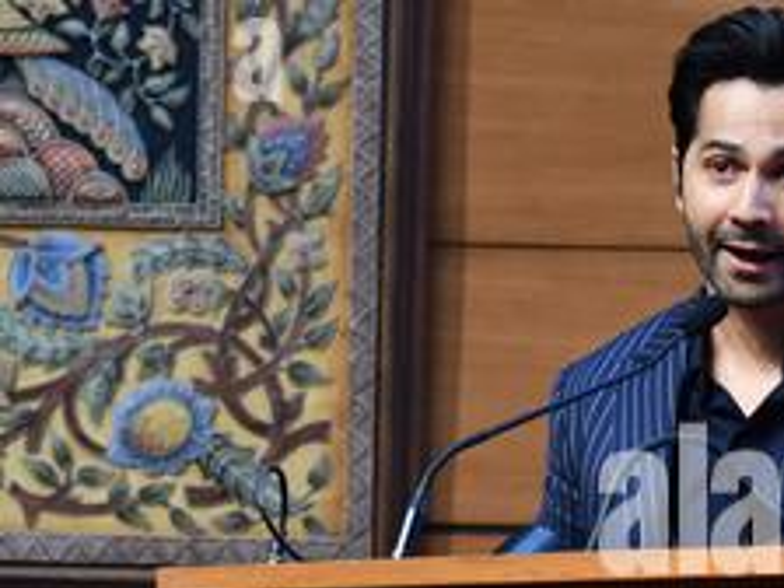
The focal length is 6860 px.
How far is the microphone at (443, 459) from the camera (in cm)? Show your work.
Opposite edges: (395, 535), (714, 292)
Physical span across the view ≈ 32.4 cm
Span in the image = √((714 - 395)² + (535 - 292)²) = 401 px
Depth = focal length × physical span / span in the image = 6860 × 32.4 / 401 = 554.3 cm
